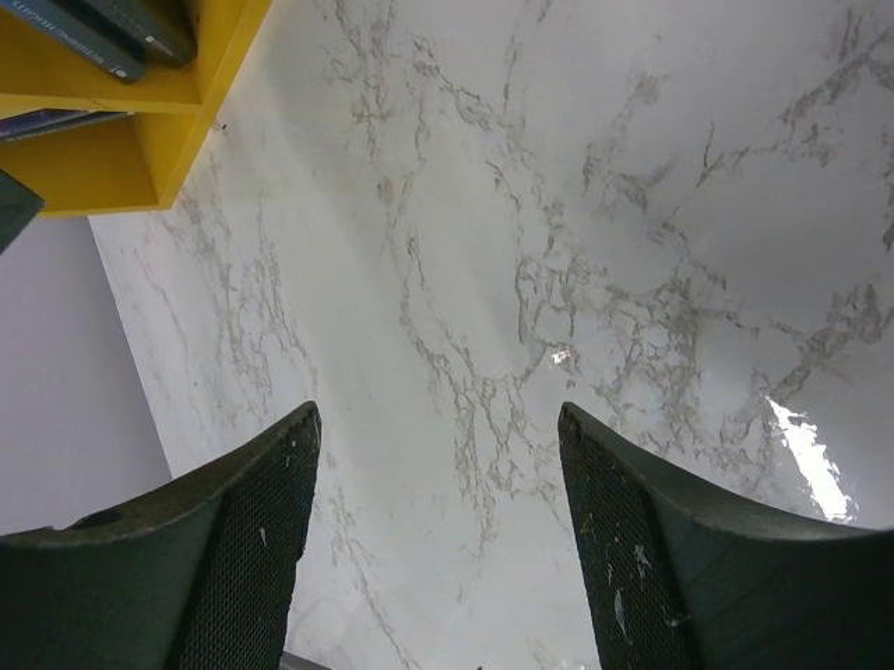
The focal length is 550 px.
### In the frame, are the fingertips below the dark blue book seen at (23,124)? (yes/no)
Yes.

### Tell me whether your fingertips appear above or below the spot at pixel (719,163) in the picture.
Below.

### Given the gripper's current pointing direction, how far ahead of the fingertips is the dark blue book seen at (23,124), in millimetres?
259 mm.

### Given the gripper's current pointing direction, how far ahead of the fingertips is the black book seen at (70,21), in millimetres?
238 mm.

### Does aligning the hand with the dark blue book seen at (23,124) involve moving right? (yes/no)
No.

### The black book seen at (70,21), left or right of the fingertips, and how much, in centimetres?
Left: 19.8 cm.

